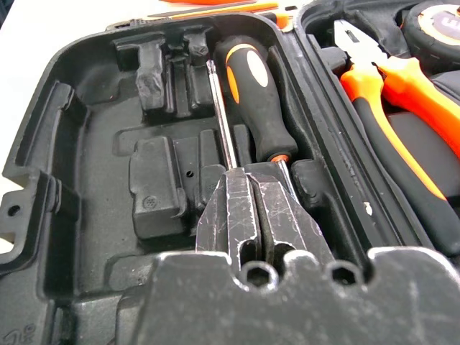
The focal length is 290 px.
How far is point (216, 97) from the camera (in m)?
0.156
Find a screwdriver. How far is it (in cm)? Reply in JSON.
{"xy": [260, 108], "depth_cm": 14.4}
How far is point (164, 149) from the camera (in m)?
0.135
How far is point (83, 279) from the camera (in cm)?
12.0
